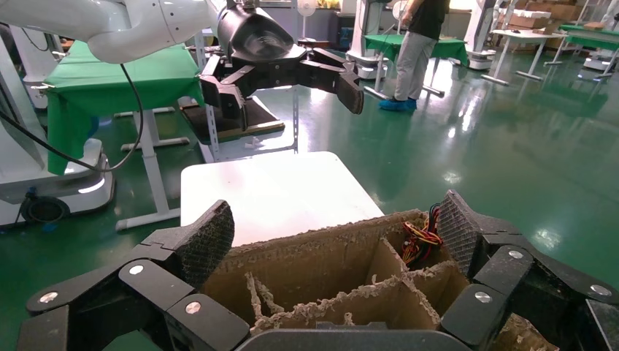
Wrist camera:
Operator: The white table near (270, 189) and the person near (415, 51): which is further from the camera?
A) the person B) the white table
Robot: A
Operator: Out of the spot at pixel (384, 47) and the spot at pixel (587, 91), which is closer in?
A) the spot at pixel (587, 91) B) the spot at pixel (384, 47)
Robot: B
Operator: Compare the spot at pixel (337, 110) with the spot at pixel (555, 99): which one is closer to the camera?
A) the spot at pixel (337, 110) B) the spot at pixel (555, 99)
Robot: A
